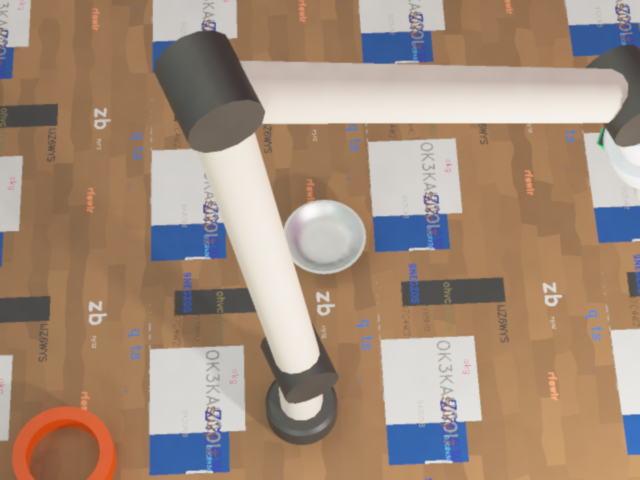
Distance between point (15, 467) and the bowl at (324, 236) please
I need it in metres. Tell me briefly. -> Approximately 0.42m.
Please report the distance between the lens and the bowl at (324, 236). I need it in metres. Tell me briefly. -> Looks like 1.77m.
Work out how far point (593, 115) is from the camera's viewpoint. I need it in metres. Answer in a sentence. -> It's 1.26m away.
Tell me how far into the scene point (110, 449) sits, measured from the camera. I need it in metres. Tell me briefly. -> 1.64m.
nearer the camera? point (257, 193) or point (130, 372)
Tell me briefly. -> Point (257, 193).
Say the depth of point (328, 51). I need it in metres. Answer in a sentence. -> I'd say 1.89m.
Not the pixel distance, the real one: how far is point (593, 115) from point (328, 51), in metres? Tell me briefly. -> Around 0.68m.
